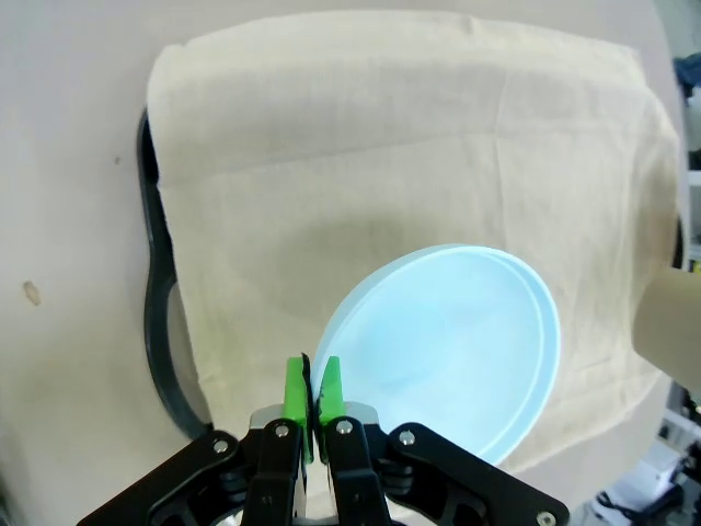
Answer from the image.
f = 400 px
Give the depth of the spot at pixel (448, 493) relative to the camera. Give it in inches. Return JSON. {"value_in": 3.5}
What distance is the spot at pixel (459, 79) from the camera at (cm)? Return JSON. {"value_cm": 21.2}
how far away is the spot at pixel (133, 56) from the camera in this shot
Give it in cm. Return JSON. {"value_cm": 18.0}
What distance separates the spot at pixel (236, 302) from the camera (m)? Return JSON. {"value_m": 0.207}
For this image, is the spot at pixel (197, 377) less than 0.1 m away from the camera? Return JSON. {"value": false}
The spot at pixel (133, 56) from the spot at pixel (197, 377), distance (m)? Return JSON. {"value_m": 0.191}
